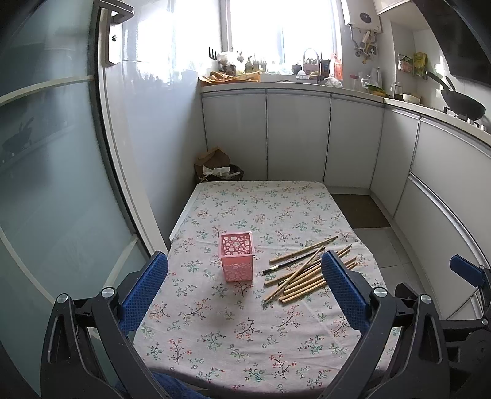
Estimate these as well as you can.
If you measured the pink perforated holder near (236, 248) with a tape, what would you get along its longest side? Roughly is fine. 12 cm
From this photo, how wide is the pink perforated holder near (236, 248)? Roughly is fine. 7 cm
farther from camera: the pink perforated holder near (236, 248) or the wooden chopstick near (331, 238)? The wooden chopstick
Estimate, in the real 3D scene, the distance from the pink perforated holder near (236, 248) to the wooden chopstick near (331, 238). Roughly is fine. 30 cm
